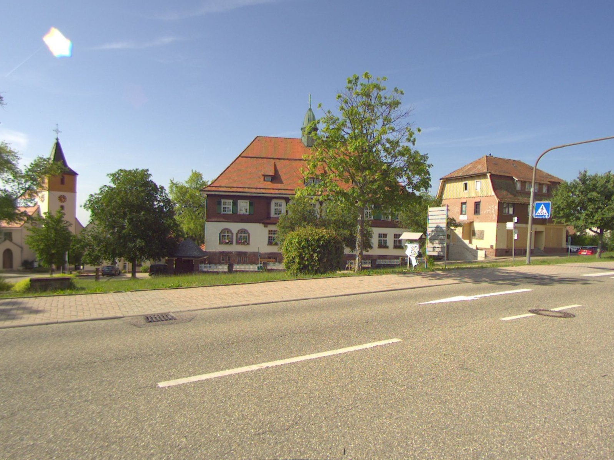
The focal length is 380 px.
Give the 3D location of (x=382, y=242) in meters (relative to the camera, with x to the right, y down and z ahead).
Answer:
(9.95, 1.52, 50.39)

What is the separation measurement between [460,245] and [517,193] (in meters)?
9.95

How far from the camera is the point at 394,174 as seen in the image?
12.5m

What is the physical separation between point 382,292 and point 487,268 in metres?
8.52

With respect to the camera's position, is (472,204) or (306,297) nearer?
(306,297)

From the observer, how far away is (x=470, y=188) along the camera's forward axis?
178 ft

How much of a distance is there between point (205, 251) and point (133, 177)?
10.8m

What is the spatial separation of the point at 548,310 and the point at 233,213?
42851mm

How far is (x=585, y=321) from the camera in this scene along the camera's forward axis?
6667 millimetres

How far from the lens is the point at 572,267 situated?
706 inches

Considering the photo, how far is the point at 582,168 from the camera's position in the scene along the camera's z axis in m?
26.0

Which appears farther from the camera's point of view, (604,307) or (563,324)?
(604,307)

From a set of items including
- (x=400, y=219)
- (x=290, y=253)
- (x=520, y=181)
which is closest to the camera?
(x=290, y=253)

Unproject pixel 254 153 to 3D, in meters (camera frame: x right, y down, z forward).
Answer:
(-7.30, -10.18, 52.28)

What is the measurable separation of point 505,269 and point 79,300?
50.4ft

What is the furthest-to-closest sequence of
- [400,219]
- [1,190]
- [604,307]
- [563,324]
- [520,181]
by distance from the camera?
[520,181] → [400,219] → [1,190] → [604,307] → [563,324]

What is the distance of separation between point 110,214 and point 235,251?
16129mm

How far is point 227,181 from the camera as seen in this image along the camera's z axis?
4841 centimetres

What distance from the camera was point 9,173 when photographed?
3117 cm

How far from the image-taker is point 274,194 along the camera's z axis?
1915 inches

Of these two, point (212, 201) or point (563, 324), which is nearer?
point (563, 324)

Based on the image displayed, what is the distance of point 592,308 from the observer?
7.84m

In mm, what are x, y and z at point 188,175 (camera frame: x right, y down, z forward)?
(-20980, -9288, 66505)
